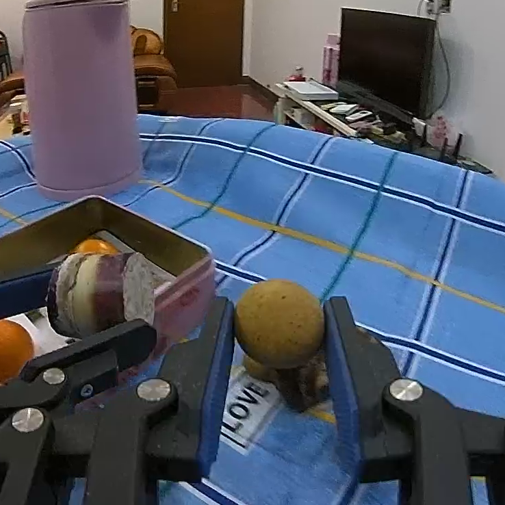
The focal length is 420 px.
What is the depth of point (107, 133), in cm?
43.2
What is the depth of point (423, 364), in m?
0.251
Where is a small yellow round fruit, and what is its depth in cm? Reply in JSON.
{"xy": [278, 318], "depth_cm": 10.9}
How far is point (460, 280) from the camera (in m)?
0.331
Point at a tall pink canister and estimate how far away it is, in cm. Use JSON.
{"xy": [81, 87], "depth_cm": 39.4}
